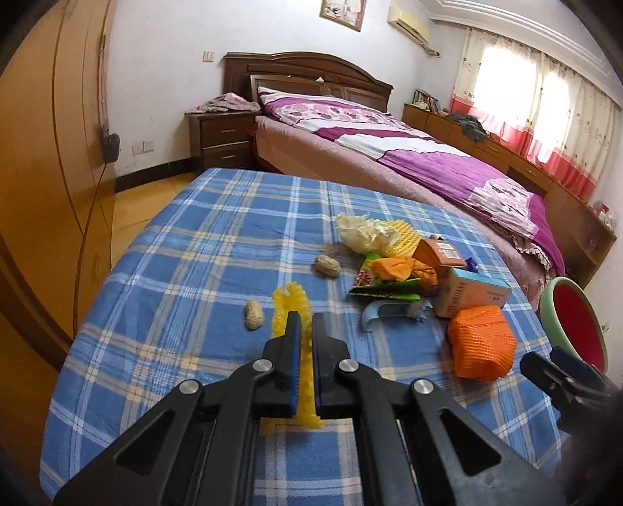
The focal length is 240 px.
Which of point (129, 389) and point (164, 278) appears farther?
point (164, 278)

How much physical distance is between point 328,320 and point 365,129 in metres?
1.626

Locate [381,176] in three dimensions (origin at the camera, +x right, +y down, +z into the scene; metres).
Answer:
(0.293, -0.329, 0.903)

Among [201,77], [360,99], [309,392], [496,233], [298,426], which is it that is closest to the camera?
[309,392]

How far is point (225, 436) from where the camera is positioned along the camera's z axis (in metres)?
0.042

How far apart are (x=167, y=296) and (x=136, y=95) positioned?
1.811m

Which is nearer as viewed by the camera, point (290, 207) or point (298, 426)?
point (298, 426)

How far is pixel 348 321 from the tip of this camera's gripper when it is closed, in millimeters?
85

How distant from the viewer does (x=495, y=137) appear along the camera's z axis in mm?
2191

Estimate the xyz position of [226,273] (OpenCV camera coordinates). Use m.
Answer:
(-0.081, 0.015, 0.227)

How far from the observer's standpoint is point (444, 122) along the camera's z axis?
8.089 ft

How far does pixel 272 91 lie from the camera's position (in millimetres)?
1538

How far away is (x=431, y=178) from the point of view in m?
0.823

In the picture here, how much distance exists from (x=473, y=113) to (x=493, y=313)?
11.930ft

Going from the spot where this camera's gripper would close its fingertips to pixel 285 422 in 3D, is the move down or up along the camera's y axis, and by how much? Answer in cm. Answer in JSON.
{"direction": "down", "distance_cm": 7.6}

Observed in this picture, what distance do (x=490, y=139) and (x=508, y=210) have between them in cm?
247.8

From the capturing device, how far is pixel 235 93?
4.945 ft

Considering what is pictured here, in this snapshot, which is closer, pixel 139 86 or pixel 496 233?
pixel 496 233

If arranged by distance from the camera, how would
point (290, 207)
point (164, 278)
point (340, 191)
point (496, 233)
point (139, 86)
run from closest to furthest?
point (164, 278), point (290, 207), point (340, 191), point (496, 233), point (139, 86)

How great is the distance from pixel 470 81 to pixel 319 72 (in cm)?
226.3

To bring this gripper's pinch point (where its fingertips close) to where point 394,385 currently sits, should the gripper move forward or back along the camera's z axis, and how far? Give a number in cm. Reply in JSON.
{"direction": "back", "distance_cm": 6.4}

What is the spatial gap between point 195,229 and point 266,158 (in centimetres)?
138.3

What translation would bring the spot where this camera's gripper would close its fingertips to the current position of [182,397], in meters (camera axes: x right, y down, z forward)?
(-0.036, 0.006, -0.078)

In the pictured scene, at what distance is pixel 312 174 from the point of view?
1.198 m

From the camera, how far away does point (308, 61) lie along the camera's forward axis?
162.5cm

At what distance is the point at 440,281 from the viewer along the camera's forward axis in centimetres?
22.0

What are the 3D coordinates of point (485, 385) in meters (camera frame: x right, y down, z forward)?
(0.171, 0.124, 0.159)
